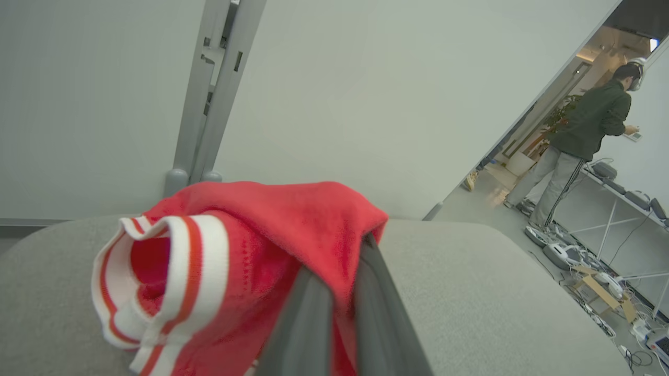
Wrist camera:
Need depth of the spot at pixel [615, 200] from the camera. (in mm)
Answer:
2351
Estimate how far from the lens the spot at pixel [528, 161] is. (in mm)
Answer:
3648
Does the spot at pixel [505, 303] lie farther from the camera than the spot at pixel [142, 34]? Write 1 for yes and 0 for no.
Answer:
1
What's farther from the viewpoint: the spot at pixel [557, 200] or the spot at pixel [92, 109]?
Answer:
spot at pixel [557, 200]
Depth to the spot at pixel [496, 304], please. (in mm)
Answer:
444
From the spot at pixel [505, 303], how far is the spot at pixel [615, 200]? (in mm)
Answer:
3065
